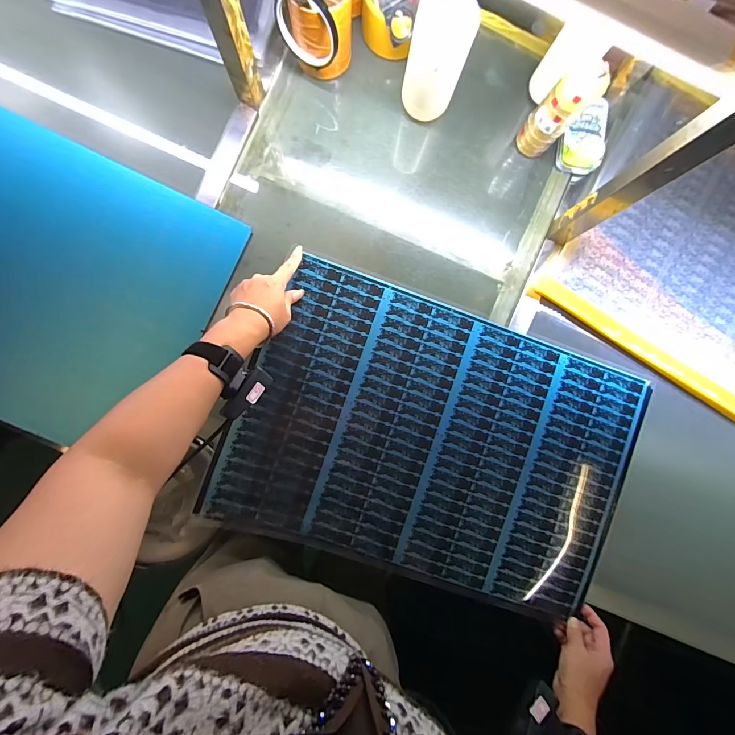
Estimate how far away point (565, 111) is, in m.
0.476
